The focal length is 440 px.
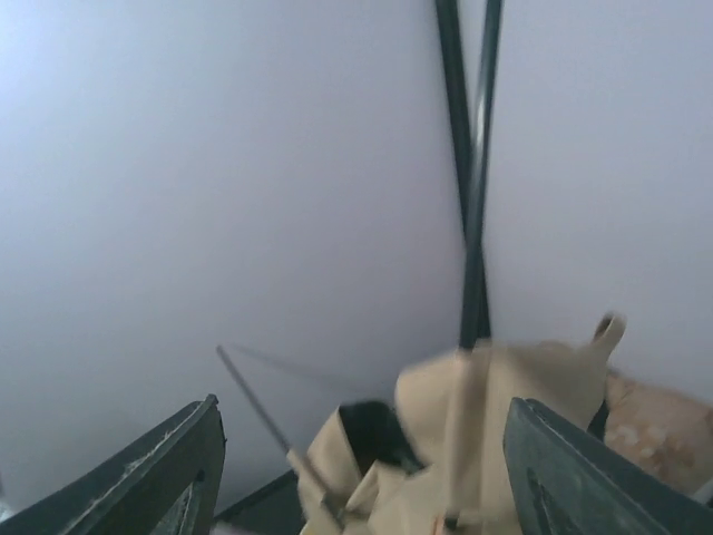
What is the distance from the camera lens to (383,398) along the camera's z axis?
0.93 meters

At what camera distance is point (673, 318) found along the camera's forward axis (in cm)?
62.7

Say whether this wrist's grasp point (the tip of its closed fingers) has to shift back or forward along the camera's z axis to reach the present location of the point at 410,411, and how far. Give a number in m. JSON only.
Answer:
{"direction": "forward", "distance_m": 0.103}

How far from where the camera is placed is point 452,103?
81.6 centimetres

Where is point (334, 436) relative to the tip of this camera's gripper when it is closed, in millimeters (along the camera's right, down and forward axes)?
(-19, 128, 323)

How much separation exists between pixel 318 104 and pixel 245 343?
0.41 m

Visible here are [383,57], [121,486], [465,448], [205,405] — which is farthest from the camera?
[383,57]

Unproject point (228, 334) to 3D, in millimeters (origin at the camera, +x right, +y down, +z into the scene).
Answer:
(-204, 109, 723)

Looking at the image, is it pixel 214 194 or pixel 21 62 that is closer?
pixel 21 62

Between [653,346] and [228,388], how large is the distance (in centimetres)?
69.0

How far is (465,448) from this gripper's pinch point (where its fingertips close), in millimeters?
107

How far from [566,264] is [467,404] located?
0.67 meters

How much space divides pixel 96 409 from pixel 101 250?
0.805 feet

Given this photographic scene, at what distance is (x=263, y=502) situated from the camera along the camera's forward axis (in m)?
0.75

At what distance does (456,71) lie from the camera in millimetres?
787

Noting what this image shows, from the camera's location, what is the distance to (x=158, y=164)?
605 millimetres

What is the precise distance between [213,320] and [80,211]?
0.25 metres

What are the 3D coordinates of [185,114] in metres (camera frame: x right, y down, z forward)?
(-0.232, -0.216, 0.605)

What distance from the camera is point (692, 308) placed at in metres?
0.60

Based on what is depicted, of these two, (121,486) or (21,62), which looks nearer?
(121,486)

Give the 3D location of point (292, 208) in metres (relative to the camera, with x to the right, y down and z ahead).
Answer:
(-0.098, -0.099, 0.722)

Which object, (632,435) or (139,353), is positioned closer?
(632,435)

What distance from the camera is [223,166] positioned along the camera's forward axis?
2.132 ft

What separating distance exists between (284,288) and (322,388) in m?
0.23

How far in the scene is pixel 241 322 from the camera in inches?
28.69

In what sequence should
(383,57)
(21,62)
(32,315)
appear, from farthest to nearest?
(383,57)
(32,315)
(21,62)

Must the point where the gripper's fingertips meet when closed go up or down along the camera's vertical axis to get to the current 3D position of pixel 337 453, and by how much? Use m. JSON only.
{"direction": "down", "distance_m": 0.139}
